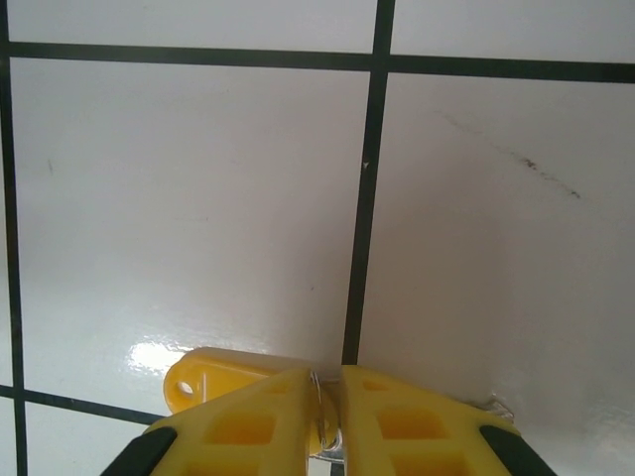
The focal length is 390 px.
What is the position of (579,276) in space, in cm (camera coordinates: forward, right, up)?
(8.8, 5.9, -0.8)

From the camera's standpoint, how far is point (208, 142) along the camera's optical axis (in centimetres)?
9.8

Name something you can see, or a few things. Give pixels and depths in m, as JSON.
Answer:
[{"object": "small silvery key", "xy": [325, 433], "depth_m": 0.101}]

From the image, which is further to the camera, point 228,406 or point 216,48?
point 216,48

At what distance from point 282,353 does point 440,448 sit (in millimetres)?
53

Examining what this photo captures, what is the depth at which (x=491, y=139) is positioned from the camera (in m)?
0.09

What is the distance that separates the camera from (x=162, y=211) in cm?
10.3

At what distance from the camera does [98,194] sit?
4.14 inches

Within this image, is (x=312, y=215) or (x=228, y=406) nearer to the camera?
(x=228, y=406)

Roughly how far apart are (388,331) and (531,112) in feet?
0.20

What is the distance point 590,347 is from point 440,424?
0.05 meters

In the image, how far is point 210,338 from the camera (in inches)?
4.16

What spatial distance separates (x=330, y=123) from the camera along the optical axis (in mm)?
92

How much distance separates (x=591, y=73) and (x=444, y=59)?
1.19 inches

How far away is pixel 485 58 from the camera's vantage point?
3.33 inches

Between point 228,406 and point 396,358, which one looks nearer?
point 228,406

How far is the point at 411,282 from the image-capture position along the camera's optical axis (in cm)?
9.4

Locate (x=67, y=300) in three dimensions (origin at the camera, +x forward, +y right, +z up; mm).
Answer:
(112, -72, -17)
